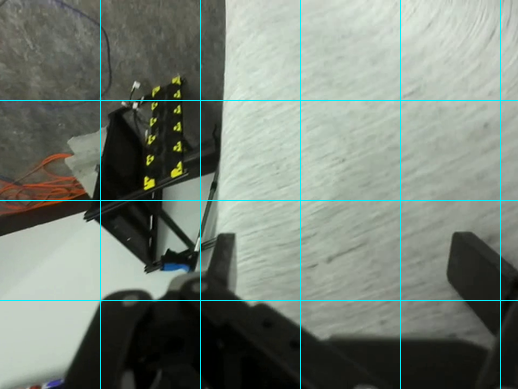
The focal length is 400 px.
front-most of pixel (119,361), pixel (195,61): Pixel (119,361).
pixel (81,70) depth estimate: 5.1 ft.
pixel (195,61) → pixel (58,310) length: 3.7 ft.
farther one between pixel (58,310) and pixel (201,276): Pixel (58,310).
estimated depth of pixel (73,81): 5.2 ft.
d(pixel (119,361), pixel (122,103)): 5.7 ft.
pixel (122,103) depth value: 5.5 ft.
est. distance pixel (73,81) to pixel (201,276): 5.6 ft.
